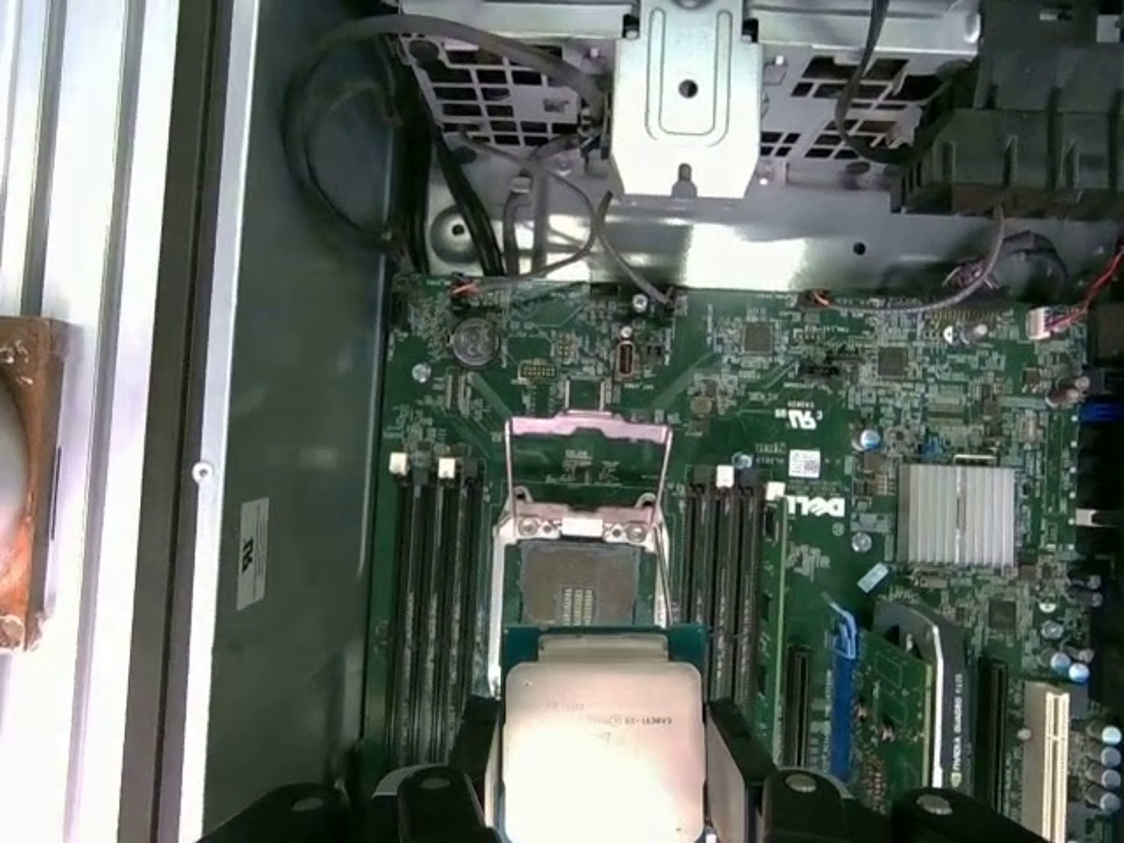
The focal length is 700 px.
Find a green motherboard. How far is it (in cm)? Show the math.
Location: (864, 527)
Edges: (374, 542), (1069, 571)
Size in pixels = √((1069 - 374)² + (571 - 542)²) = 696 px
Physical size ≈ 29.9 cm
Depth = focal length × physical size / size in pixels = 700 × 29.9 / 696 = 30.1 cm
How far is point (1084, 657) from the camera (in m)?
0.291
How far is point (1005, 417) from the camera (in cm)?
29.7
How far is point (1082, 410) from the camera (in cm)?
29.4
